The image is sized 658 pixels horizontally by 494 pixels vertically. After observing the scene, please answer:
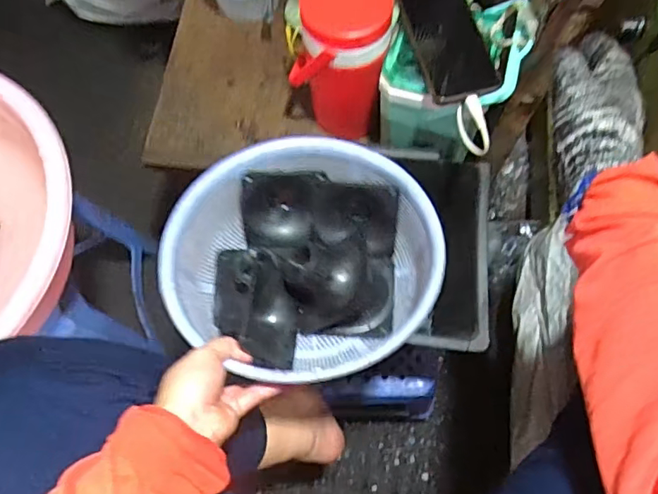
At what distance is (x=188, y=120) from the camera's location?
2.567 ft

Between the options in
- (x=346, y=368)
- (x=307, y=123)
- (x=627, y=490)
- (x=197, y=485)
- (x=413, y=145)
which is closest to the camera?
(x=627, y=490)

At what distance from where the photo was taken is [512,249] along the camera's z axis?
1.071m

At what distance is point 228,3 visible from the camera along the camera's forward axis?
81.5 cm

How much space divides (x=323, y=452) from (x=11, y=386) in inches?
15.00

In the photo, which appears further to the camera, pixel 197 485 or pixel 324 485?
pixel 324 485

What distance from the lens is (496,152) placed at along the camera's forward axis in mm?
697

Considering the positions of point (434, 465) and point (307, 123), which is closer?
point (307, 123)

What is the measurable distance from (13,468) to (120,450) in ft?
0.367

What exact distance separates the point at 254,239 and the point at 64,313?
0.979 ft

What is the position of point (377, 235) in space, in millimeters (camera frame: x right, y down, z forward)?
(54, -13, 588)

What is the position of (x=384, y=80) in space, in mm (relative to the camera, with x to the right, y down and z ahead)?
(62, -188, 601)

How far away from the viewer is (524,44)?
555 millimetres

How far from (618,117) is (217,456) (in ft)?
1.280

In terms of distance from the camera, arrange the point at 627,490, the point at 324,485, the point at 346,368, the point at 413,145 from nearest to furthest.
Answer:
the point at 627,490
the point at 346,368
the point at 413,145
the point at 324,485

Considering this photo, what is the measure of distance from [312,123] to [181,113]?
0.189 m

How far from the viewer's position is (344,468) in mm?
1016

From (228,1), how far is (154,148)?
0.827 feet

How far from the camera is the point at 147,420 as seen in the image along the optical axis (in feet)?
1.277

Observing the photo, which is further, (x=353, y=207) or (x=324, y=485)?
(x=324, y=485)

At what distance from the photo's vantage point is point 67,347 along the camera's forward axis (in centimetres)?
47.1

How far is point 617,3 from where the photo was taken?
750 millimetres

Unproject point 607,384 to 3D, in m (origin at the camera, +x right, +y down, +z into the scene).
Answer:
(0.181, 0.089, 0.339)
